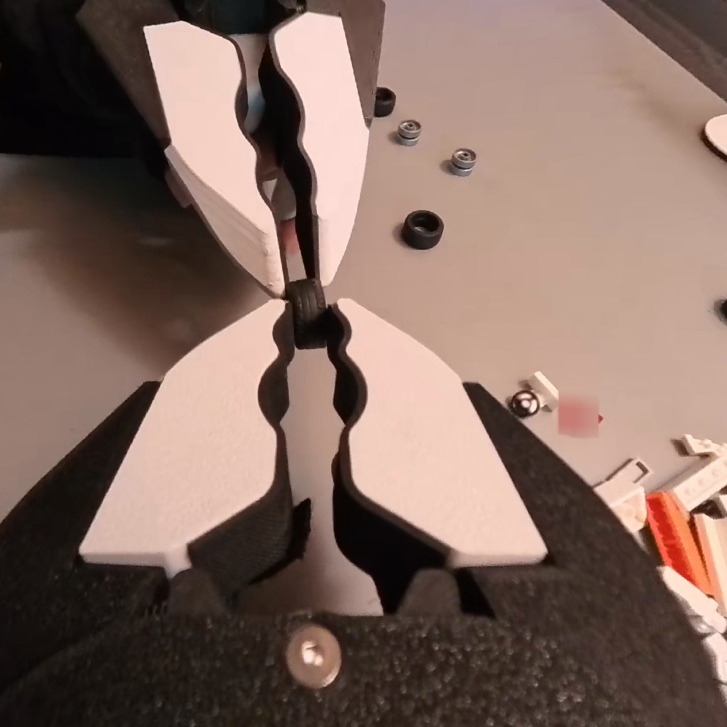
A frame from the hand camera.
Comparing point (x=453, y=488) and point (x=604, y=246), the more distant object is point (x=604, y=246).
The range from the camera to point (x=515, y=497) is 7.6 centimeters.
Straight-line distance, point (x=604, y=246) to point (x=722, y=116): 18.2 centimeters.
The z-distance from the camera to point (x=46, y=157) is 24.0 centimeters.
